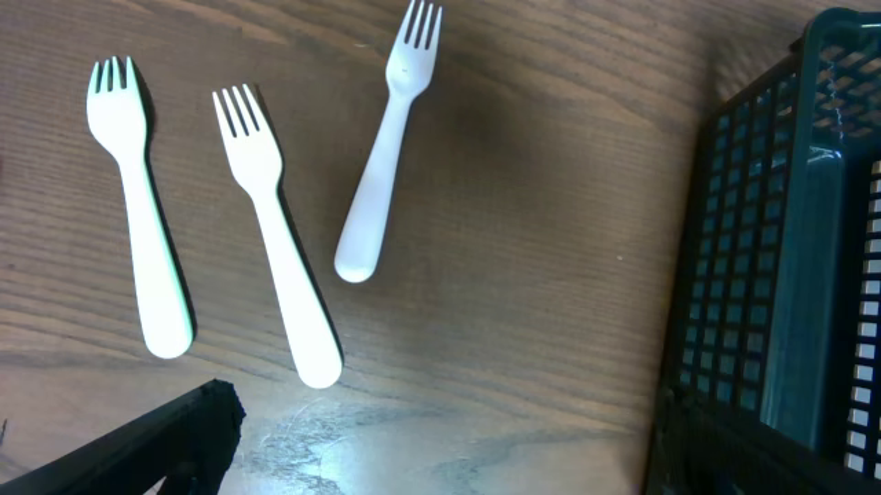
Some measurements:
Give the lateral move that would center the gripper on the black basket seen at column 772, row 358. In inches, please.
right 5.3 in
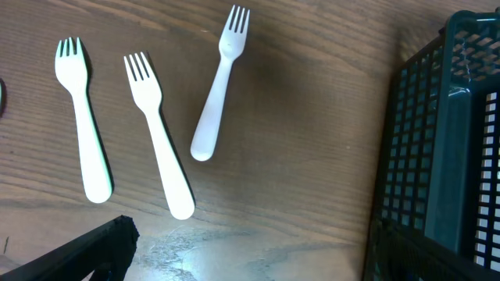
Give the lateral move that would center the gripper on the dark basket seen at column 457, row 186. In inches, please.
right 8.9 in
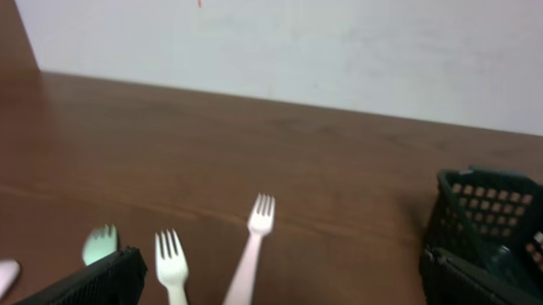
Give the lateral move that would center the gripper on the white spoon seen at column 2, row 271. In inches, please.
left 9.3 in
